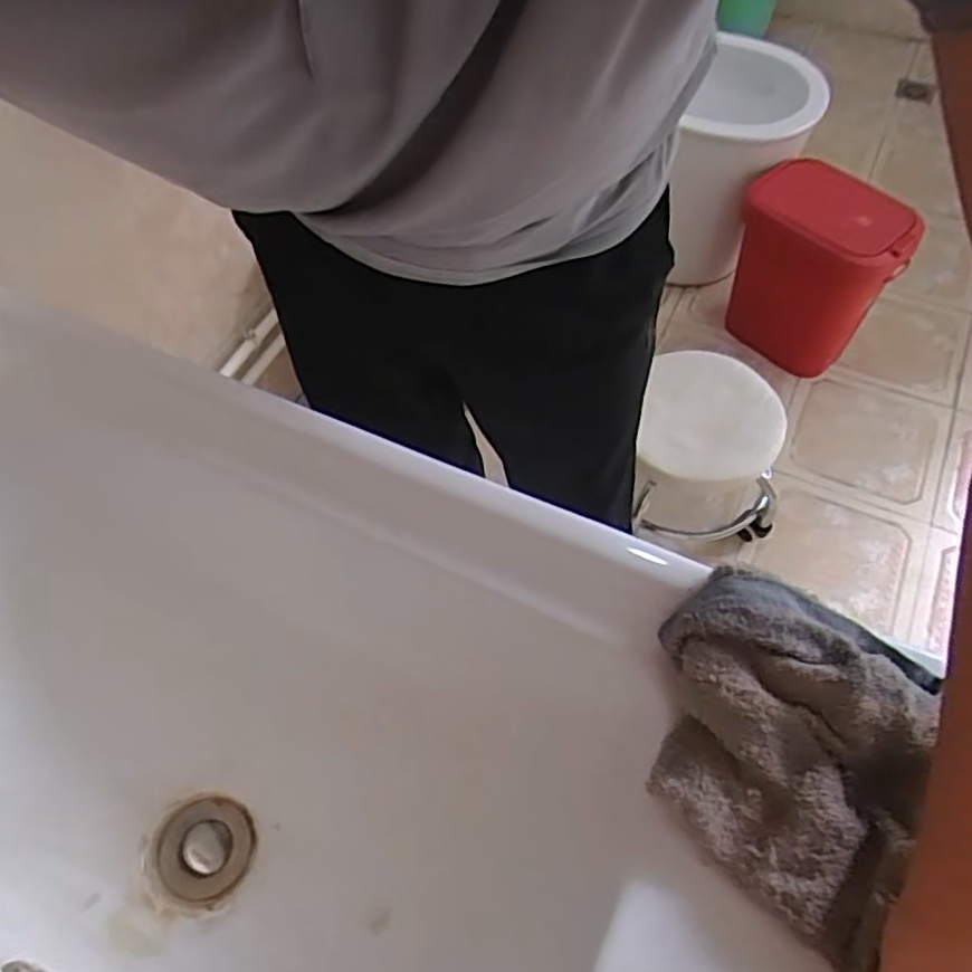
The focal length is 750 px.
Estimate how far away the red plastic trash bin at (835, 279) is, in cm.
147.3
